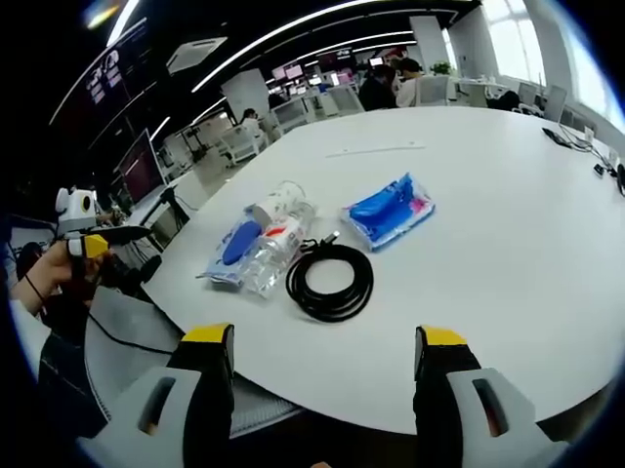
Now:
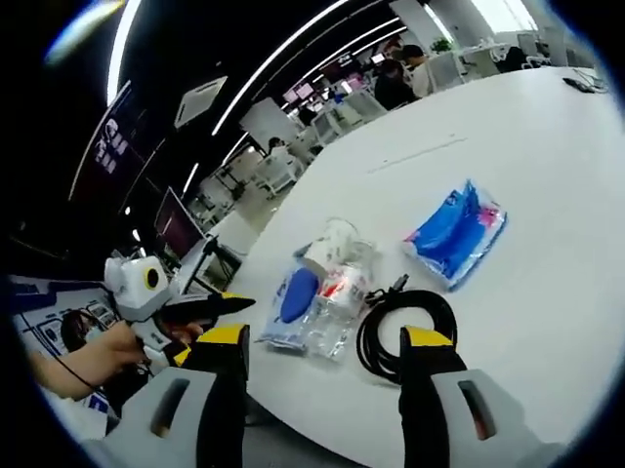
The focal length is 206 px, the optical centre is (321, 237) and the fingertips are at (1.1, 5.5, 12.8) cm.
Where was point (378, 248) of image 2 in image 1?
[318, 213]
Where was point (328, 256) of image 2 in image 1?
[275, 208]
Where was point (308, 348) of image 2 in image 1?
[243, 285]
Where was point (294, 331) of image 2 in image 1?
[232, 271]
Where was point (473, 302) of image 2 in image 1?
[391, 264]
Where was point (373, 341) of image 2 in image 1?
[300, 281]
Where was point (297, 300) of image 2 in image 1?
[239, 247]
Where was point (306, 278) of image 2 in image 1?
[251, 229]
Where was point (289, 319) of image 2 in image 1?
[230, 262]
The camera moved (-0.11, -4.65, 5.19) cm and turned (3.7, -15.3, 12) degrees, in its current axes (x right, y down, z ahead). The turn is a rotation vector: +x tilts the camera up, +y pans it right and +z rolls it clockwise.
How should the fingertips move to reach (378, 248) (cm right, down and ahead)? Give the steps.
Match in image 1: (318, 213)
Lens distortion: small
Without the rotation = (318, 213) rotated by (-3.7, 15.3, -12) degrees = (370, 221)
Parallax in y = 221 − 248 = -27 px
Pixels from centre = 221 − 237 = -16 px
Depth = (focal length × move down − pixels from centre × move ahead) / parallax = (206 × (-4.65) − (-16) × 5.19) / (-27) = (-957.9 − (-83.04)) / (-27) = -874.86 / (-27) = 32.4 cm
Right of the camera ≈ 9.2 cm
Down from the camera ≈ 1.8 cm
Offset = (right, down, depth) − fingertips = (9.2, 1.8, 32.4) − (1.1, 5.5, 12.8) = (8.1, -3.7, 19.6) cm
If I closed now, would that point be between the fingertips? no
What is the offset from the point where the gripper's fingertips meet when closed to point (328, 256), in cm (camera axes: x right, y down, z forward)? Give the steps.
Match in image 1: (275, 208)
Lens distortion: small
Without the rotation = (275, 208) rotated by (-3.7, 15.3, -12) degrees = (327, 226)
Parallax in y = 226 − 256 = -30 px
Pixels from centre = 226 − 237 = -11 px
Depth = (focal length × move down − pixels from centre × move ahead) / parallax = (206 × (-4.65) − (-11) × 5.19) / (-30) = (-957.9 − (-57.09)) / (-30) = -900.81 / (-30) = 30.0 cm
Right of the camera = (x − centre x) × depth / focal length = (328 − 321) × 30.0 / 206 = 1.0 cm
Down from the camera = (y − centre y) × depth / focal length = (256 − 237) × 30.0 / 206 = 2.8 cm
Offset = (right, down, depth) − fingertips = (1.0, 2.8, 30.0) − (1.1, 5.5, 12.8) = (-0.1, -2.7, 17.2) cm
If I closed now, would that point be between the fingertips? no
